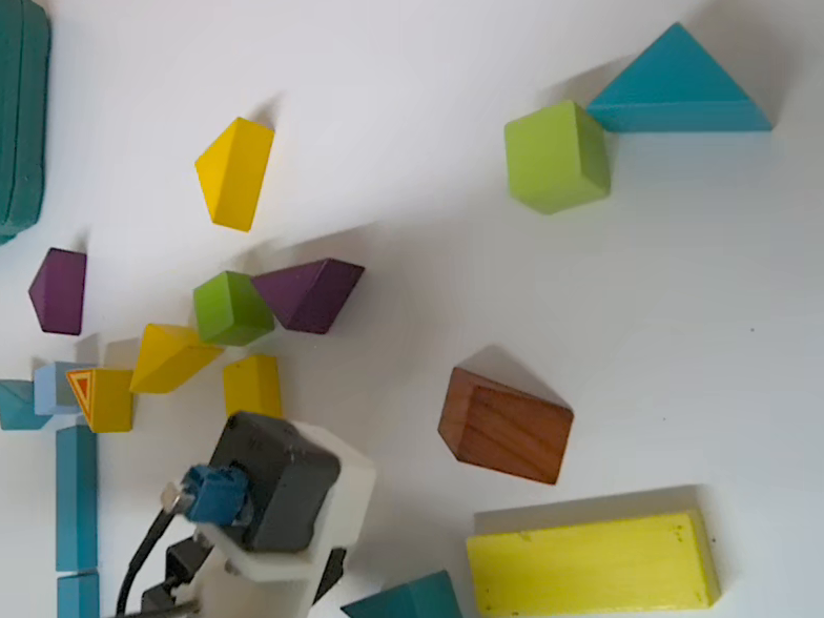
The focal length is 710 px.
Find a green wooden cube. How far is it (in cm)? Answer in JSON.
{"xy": [560, 177], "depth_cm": 26.5}
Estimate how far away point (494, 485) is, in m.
0.30
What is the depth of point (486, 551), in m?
0.28
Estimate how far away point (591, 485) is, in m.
0.28
